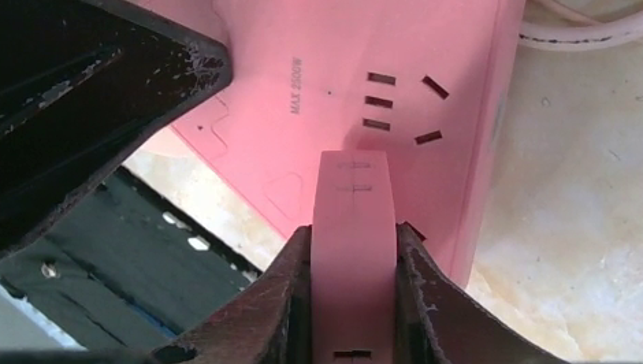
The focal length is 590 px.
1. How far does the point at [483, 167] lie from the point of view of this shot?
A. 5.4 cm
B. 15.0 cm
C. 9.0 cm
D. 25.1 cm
B
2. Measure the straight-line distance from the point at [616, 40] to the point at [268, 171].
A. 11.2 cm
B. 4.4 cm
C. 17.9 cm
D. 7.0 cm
A
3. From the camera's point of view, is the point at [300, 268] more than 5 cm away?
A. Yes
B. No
A
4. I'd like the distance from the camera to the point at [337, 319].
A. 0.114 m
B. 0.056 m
A
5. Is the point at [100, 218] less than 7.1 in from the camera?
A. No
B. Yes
A
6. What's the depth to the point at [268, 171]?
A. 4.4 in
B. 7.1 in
B
